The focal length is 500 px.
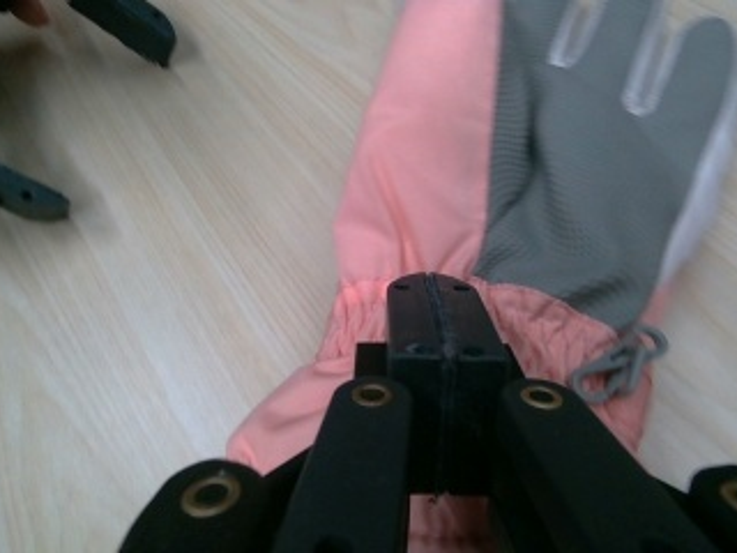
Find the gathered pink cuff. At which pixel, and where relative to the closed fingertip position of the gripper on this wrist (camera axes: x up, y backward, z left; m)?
(374, 312), offset (-0.002, -0.029, 0.009)

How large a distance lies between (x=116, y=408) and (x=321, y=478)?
12.9cm

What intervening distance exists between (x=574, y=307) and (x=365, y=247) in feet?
0.21

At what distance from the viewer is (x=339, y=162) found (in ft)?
0.61

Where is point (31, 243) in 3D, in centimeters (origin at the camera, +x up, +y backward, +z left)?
(1.3, -19.2, 12.9)

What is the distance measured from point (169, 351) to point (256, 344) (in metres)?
0.03

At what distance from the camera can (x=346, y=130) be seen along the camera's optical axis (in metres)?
0.19

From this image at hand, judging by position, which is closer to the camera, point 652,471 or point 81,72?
point 652,471

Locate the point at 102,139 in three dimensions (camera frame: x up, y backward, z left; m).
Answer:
(0.057, -0.209, 0.111)

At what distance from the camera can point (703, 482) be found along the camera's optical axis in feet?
0.19

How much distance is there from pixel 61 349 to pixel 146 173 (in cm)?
7.2

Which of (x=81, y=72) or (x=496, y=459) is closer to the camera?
(x=496, y=459)

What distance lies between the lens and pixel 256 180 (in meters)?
0.19

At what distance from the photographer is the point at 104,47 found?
0.764ft

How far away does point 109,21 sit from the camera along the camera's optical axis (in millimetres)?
203

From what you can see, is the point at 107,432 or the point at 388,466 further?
the point at 107,432

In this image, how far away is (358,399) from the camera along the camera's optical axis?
0.07m

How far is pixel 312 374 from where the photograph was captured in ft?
0.43
